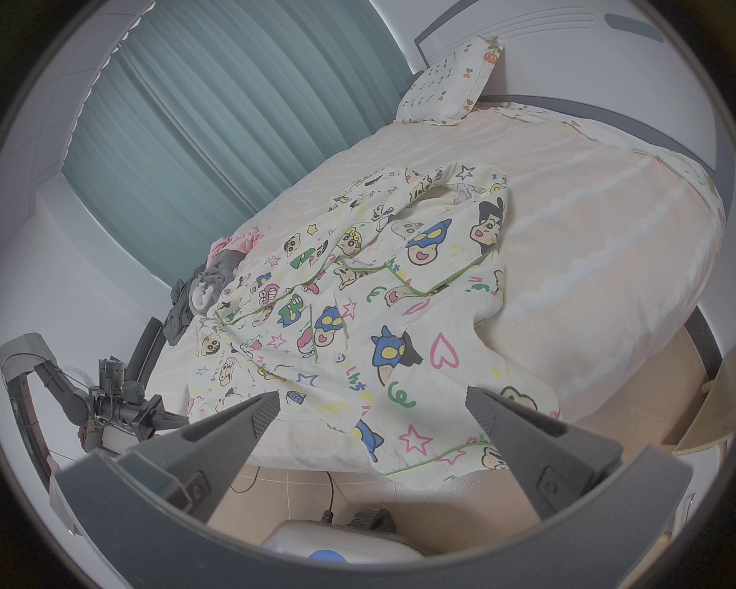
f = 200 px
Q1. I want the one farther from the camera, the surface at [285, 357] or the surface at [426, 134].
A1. surface at [426, 134]

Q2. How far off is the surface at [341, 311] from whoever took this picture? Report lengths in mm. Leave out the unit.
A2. 203

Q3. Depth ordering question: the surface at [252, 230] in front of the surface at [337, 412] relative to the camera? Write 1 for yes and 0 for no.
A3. 0

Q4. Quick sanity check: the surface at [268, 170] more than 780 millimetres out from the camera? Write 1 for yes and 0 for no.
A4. 1

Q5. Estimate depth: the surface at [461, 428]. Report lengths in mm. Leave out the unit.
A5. 103

